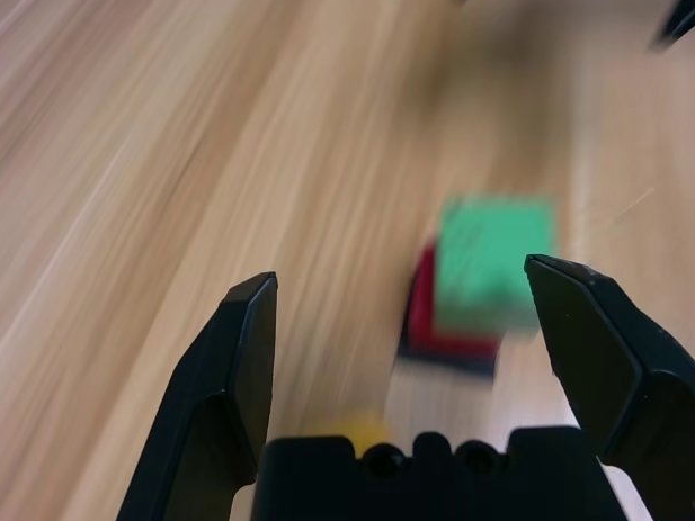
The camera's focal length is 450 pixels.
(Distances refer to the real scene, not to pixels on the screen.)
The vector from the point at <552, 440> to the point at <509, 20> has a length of 35.8 centimeters.
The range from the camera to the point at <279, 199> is 28.5 centimeters.
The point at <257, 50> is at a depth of 35.1 centimeters.
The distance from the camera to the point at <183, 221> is 28.5 centimeters.
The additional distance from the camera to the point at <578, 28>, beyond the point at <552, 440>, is 26.3 centimeters.
